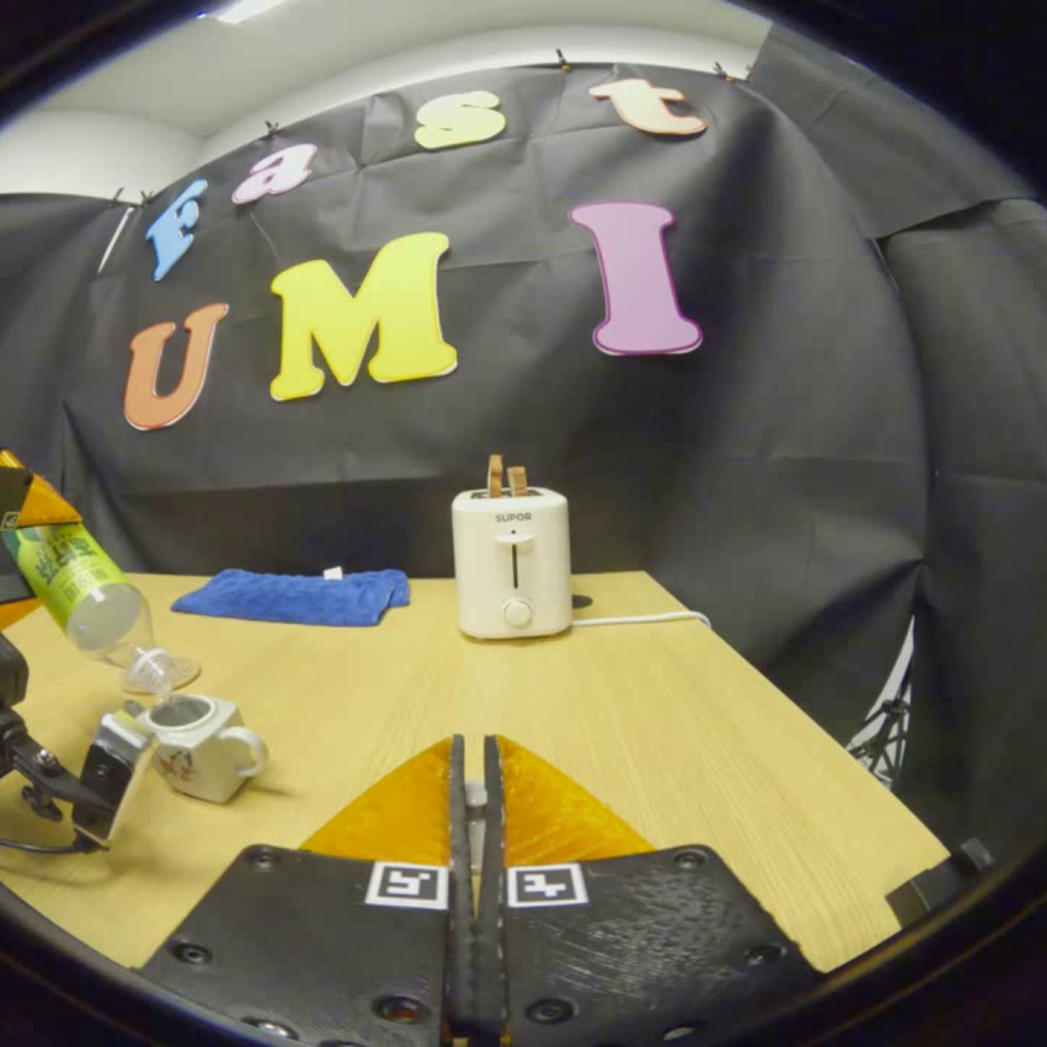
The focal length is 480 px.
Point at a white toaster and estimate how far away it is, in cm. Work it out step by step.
Pixel: (511, 535)
Opposite edges: (455, 566), (568, 560)
Apparent span = sqrt((568 - 455)^2 + (566 - 560)^2) = 113 px
True span ≈ 12.2 cm
Depth = focal length * true span / apparent span = 480 * 12.2 / 113 = 51.8 cm
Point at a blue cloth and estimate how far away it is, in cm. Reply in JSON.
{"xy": [272, 598], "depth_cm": 66.3}
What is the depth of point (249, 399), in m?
0.825
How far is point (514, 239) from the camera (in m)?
0.616
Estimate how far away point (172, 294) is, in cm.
84.3
